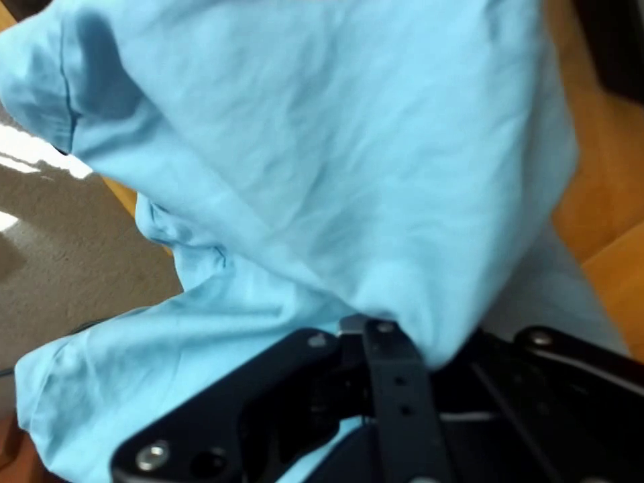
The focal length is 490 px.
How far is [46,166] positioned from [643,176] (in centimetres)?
92.2

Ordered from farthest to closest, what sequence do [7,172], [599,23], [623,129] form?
[7,172] → [623,129] → [599,23]

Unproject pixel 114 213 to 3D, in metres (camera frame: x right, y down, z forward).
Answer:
(-0.416, -0.056, 0.976)

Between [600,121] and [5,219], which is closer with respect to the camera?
[600,121]

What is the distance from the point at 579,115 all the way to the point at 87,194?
88.2 cm

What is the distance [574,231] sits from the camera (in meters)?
0.350

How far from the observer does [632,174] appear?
349 millimetres

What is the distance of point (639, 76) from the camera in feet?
0.938

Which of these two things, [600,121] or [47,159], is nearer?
[600,121]

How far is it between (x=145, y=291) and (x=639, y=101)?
97.3cm

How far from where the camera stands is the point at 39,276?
96.9 cm

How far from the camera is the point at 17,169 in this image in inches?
34.84

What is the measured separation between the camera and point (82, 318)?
1.032m

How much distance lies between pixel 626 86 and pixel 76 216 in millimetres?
931

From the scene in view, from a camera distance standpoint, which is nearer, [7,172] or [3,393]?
[7,172]

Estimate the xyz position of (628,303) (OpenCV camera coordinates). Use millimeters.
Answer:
(200, 41, 327)

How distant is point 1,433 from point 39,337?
0.663 ft

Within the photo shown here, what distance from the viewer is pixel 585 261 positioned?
0.364 m

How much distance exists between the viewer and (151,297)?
3.516ft

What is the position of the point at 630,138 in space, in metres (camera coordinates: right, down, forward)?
(0.206, -0.069, 0.335)

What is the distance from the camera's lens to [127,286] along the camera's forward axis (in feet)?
3.422

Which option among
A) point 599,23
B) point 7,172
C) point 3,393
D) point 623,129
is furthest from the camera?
point 3,393
